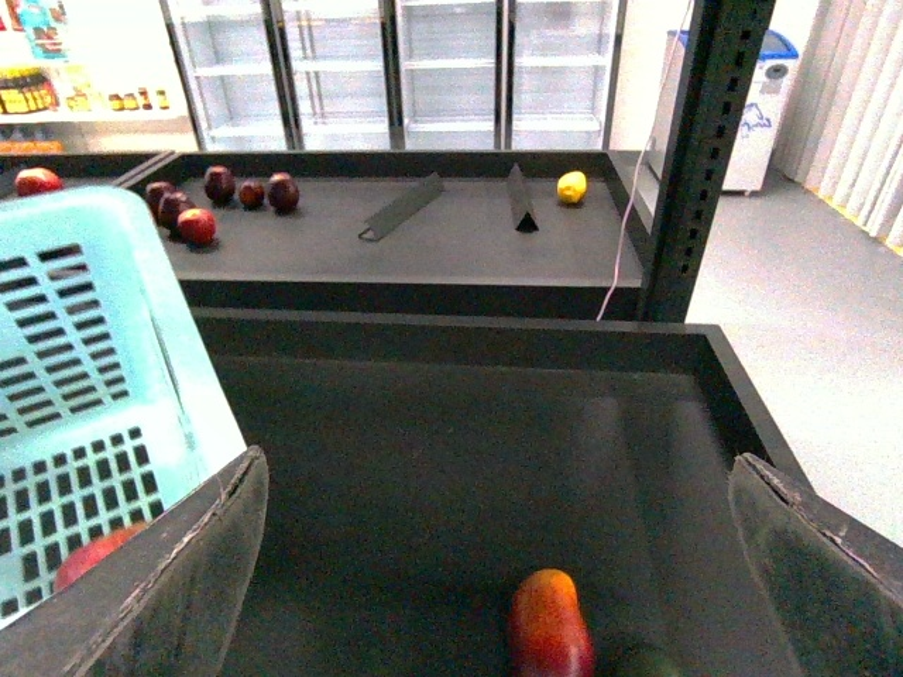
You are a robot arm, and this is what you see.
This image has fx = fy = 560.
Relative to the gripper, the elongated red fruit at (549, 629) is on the right.
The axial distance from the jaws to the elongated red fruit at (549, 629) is 20 cm.
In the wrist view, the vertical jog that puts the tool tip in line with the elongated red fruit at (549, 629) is 35 cm down.
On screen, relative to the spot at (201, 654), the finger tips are higher.
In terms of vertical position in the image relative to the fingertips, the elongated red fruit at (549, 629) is further down.
